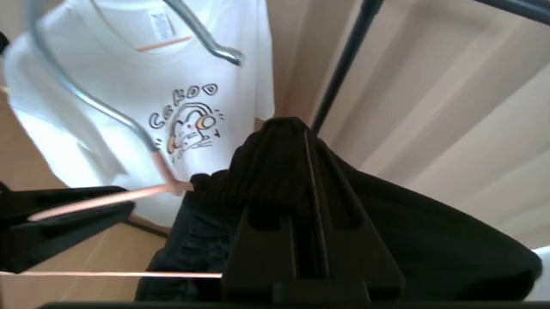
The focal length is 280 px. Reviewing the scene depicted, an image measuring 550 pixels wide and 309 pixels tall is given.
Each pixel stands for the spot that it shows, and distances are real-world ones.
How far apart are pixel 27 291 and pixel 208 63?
3.871ft

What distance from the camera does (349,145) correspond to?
0.966 m

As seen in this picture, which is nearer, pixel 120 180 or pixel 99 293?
pixel 120 180

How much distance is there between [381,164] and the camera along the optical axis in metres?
0.967

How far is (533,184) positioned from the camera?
81.7 cm

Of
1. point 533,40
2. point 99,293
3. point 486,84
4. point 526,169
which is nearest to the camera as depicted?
point 533,40

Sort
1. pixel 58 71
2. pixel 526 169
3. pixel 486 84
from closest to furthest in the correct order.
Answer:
pixel 58 71
pixel 486 84
pixel 526 169

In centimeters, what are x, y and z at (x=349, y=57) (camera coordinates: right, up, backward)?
(10.6, 13.7, -39.1)

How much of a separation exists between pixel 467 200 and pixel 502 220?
16.7 centimetres

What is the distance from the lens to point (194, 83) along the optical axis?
1.943ft

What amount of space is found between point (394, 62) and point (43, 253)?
732mm

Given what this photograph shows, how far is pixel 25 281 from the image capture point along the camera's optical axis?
3.525 feet

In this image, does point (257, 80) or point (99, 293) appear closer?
point (257, 80)

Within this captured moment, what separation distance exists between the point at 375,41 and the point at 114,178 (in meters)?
0.717

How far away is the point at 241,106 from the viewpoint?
701mm

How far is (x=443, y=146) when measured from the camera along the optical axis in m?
0.801

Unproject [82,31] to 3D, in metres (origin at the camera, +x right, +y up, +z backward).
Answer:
(-0.277, 0.181, -0.403)

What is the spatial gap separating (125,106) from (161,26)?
0.176 meters

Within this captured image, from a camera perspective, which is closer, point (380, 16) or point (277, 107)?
point (380, 16)

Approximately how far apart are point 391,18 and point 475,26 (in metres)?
0.160

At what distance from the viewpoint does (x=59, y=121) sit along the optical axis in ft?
1.520

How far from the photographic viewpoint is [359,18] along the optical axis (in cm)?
35.0

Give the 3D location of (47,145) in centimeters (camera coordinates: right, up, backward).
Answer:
(-39.6, 1.8, -48.7)
